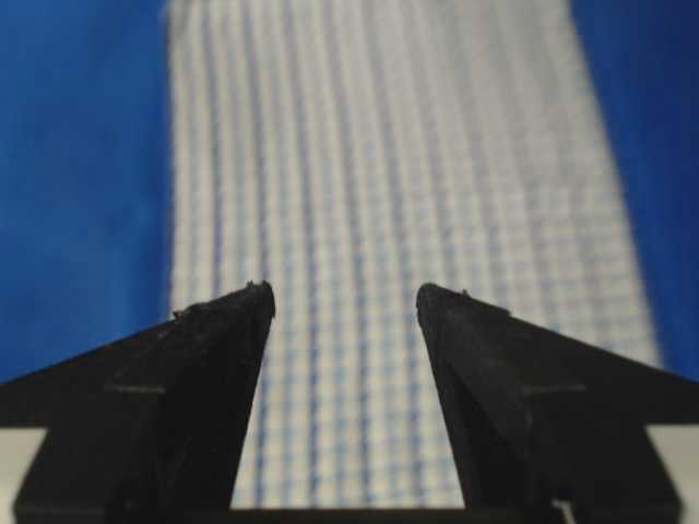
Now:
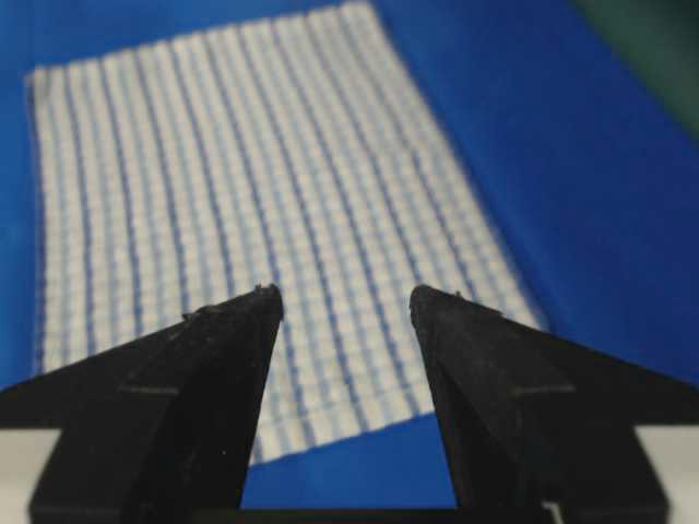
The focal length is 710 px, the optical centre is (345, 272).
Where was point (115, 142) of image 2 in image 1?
[253, 110]
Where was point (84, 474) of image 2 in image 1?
on the gripper
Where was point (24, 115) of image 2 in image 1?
[157, 54]
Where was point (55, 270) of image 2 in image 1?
[182, 269]
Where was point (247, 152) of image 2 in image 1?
[395, 150]
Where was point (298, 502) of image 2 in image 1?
out of view
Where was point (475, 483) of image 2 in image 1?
on the gripper
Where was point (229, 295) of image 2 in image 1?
[360, 332]
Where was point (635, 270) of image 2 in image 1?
out of view
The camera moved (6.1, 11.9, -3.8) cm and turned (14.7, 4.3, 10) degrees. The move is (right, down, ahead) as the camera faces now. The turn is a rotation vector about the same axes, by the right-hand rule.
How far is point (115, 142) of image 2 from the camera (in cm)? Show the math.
Same point in image 1: (253, 110)
Lens distortion: small
Without the rotation = (253, 110) rotated by (-14.7, -4.3, -10) degrees = (190, 316)
Parallax in y = 316 - 142 = 174 px
Pixels from centre = 316 - 272 = 44 px
Depth = (focal length × move down - pixels from centre × move ahead) / parallax = (710 × 11.9 - 44 × (-3.8)) / 174 = (8449 - (-167.2)) / 174 = 8616.2 / 174 = 49.5 cm
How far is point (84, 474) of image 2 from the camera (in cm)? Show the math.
Same point in image 1: it moves with the camera, so can't triangulate
Depth ≈ 7.7 cm
